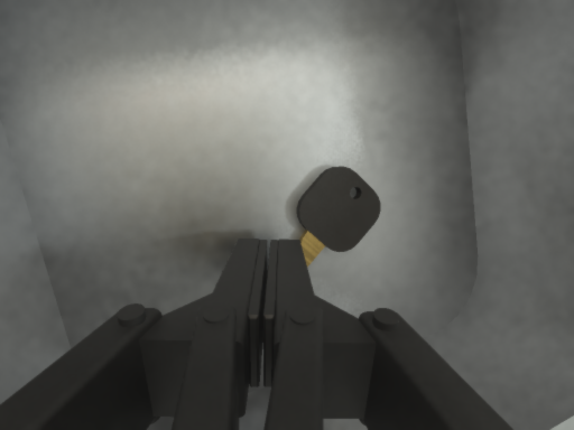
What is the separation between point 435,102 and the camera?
0.110m

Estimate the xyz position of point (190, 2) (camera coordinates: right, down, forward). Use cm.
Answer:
(-2.7, -6.0, 9.0)

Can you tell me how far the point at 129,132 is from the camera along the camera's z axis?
9.1 centimetres

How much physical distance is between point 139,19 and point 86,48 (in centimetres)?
1.6

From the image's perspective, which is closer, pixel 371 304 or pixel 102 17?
pixel 102 17

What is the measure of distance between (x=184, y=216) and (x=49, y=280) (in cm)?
4.1

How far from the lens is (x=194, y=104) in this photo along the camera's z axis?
9.3 centimetres

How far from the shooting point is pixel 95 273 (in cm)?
9.3

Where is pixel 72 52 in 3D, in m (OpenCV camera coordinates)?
(-0.057, -0.043, 0.085)

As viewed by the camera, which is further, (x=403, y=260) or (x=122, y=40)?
(x=403, y=260)

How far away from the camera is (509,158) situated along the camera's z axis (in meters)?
0.101

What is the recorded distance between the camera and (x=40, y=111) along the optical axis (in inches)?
3.36

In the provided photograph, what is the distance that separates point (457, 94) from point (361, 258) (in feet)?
0.217

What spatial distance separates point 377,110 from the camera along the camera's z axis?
0.348 feet

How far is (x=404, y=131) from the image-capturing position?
0.109 metres

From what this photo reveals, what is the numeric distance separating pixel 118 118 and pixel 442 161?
0.346 feet
